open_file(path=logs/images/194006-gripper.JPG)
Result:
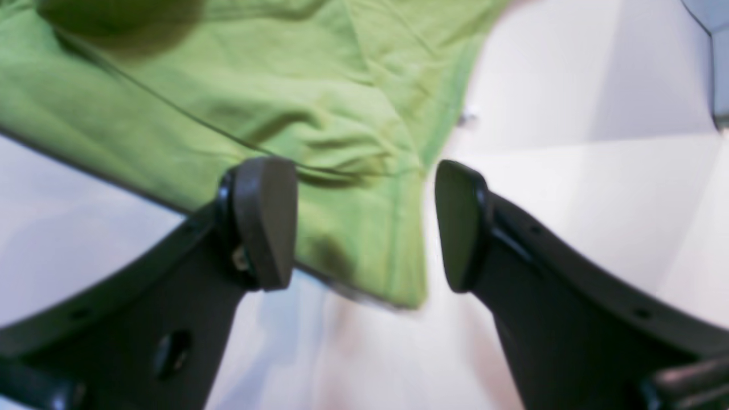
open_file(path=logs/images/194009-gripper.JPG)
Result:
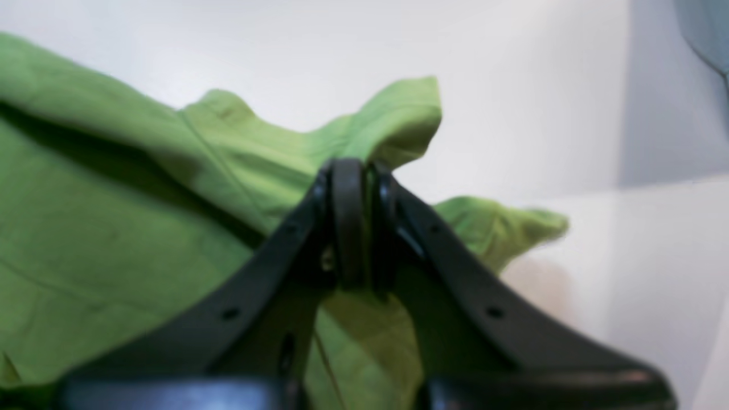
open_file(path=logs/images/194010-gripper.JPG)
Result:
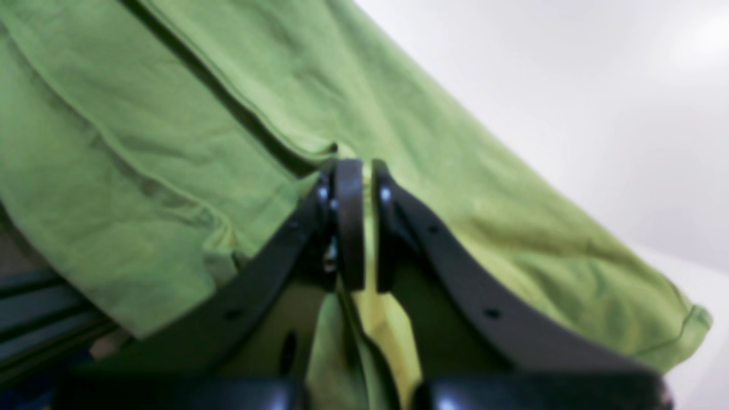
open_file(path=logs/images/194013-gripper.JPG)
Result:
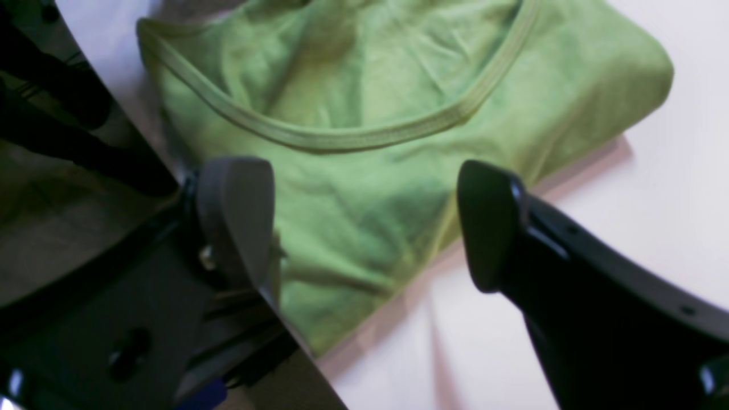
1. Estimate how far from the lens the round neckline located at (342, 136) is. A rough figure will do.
14 cm.
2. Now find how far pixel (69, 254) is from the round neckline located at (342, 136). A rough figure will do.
141 cm.
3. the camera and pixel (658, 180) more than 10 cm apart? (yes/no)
Yes.
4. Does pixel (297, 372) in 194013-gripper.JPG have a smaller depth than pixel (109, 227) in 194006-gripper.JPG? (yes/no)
No.
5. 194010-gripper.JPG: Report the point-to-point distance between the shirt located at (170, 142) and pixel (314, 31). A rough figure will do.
10 cm.
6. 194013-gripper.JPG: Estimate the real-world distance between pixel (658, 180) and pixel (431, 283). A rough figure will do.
13 cm.
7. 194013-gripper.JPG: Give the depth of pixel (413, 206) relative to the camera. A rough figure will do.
13 cm.
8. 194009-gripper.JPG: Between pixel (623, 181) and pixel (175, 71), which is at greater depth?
Pixel (623, 181).
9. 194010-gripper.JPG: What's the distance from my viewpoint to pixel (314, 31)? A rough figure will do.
17 cm.
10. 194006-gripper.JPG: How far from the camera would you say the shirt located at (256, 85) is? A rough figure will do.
16 cm.
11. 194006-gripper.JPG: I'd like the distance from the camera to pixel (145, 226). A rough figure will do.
14 cm.
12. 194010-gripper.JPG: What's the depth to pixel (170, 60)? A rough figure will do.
17 cm.
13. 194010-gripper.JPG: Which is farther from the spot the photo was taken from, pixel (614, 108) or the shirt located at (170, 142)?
Pixel (614, 108).
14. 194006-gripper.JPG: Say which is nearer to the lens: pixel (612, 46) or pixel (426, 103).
Pixel (426, 103).
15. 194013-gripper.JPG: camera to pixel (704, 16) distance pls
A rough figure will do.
18 cm.
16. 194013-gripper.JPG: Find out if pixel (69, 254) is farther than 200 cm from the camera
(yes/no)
No.
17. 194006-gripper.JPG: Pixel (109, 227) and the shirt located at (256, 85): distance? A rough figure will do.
10 cm.
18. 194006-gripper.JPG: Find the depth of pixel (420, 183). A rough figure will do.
18 cm.
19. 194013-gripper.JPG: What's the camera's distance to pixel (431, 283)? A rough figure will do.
17 cm.
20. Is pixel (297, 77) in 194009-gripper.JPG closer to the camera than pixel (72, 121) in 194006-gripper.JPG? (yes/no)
No.
